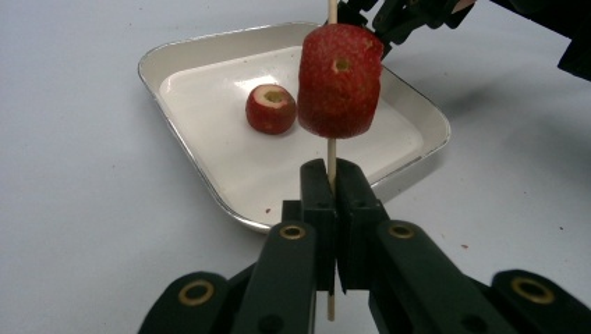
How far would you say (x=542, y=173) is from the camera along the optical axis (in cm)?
19.6

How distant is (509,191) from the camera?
0.593 feet

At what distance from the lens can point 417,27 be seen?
0.156 m

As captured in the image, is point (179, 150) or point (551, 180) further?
point (551, 180)

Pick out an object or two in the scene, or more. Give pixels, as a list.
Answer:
- skewer [332,149]

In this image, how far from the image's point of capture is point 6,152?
0.144 meters

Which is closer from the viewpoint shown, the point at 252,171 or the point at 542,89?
the point at 252,171

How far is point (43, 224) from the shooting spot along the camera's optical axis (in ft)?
0.408

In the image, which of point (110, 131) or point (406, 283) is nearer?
point (406, 283)

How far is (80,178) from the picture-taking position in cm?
14.0

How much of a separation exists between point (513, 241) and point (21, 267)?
22.1 cm

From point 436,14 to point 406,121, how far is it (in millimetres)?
73

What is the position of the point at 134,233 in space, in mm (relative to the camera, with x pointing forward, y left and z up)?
(128, 69, -28)

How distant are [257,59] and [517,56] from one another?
0.274m

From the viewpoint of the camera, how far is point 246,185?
150 millimetres

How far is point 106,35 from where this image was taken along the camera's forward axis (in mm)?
219

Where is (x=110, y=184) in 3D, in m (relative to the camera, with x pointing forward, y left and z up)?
(0.141, 0.087, -0.008)
